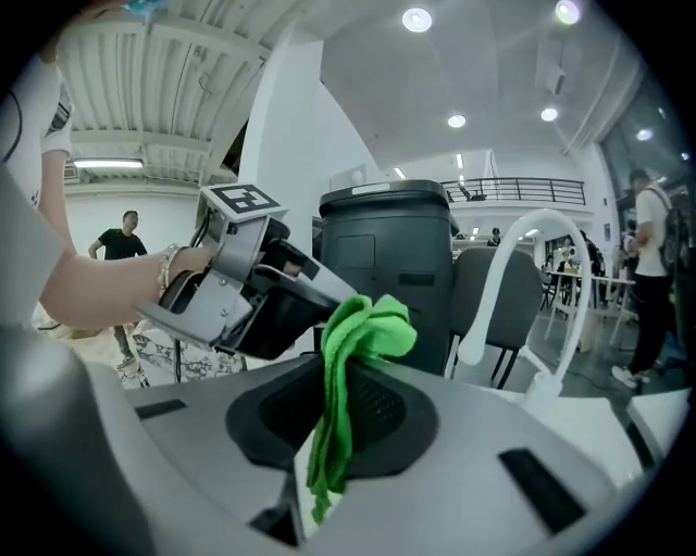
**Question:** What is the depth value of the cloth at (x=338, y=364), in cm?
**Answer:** 9.4 cm.

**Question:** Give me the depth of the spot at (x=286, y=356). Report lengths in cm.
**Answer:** 56.4 cm.

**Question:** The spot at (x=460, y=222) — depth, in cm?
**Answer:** 438.4 cm.

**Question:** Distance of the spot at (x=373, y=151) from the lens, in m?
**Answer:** 4.517 m.

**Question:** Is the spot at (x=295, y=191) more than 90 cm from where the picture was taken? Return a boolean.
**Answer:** False

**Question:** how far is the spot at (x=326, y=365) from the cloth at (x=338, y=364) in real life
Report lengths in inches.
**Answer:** 0.3 in.

